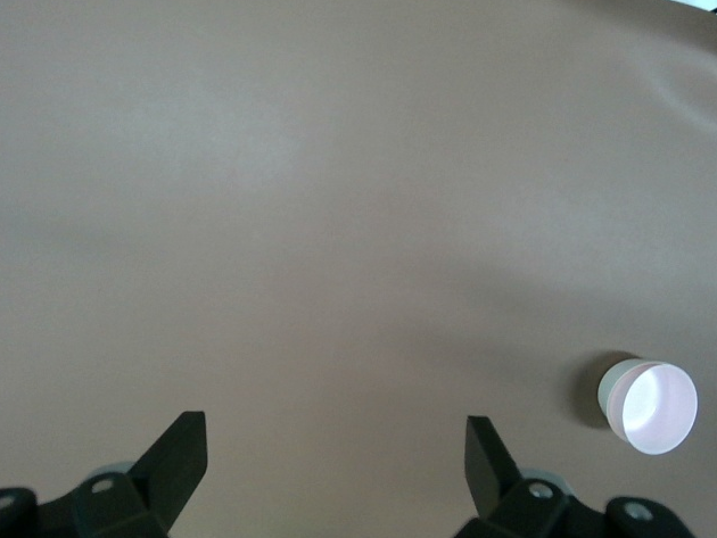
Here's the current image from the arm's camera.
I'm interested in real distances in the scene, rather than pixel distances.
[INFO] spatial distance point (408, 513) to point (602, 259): 46 centimeters
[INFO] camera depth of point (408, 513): 64 centimeters
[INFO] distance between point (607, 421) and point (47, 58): 89 centimeters
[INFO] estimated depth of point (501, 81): 56 centimeters
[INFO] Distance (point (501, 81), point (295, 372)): 47 centimeters
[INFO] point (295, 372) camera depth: 61 centimeters
